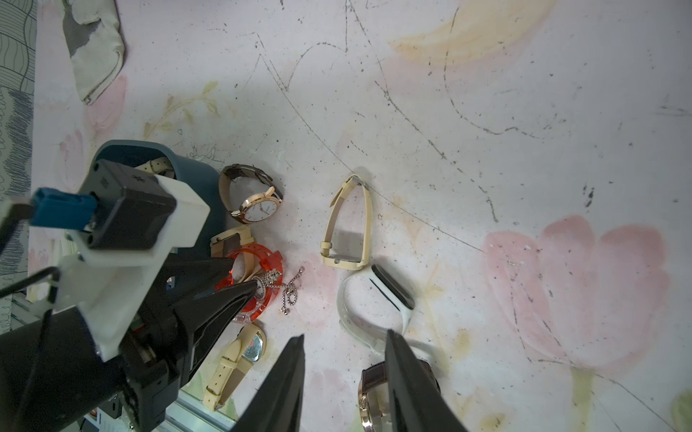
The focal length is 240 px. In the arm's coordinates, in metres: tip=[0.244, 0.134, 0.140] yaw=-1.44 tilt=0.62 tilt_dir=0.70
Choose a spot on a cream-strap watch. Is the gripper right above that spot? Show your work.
Cream-strap watch: pixel (335, 260)
Going straight down, the gripper lands at: (392, 284)
Gap right in the image ≈ -0.044 m
Gap up in the image ≈ 0.019 m
Image right, in the arm's axes = (cos(yaw), sin(yaw)) = (cos(-1.44), sin(-1.44)) = (0.130, -0.991)
Image up, in the arm's axes = (-sin(yaw), cos(yaw)) = (0.991, 0.130)
Move = gap right * image right + gap up * image up = -0.044 * (0.130, -0.991) + 0.019 * (0.991, 0.130) = (0.013, 0.046) m
Goal = tip + move = (0.244, 0.134) + (0.013, 0.046) = (0.257, 0.180) m
Distance to move = sqrt(0.013^2 + 0.046^2) = 0.048 m
Lined up (within 0.02 m)? 0.048 >= 0.02, so no
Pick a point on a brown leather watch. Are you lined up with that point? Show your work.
Brown leather watch: pixel (260, 206)
Going straight down, the gripper lands at: (392, 284)
Gap right in the image ≈ -0.128 m
Gap up in the image ≈ 0.062 m
Image right, in the arm's axes = (cos(yaw), sin(yaw)) = (cos(-1.44), sin(-1.44)) = (0.130, -0.991)
Image up, in the arm's axes = (-sin(yaw), cos(yaw)) = (0.991, 0.130)
Move = gap right * image right + gap up * image up = -0.128 * (0.130, -0.991) + 0.062 * (0.991, 0.130) = (0.045, 0.135) m
Goal = tip + move = (0.244, 0.134) + (0.045, 0.135) = (0.289, 0.269) m
Distance to move = sqrt(0.045^2 + 0.135^2) = 0.142 m
Lined up (within 0.02 m)? 0.142 >= 0.02, so no
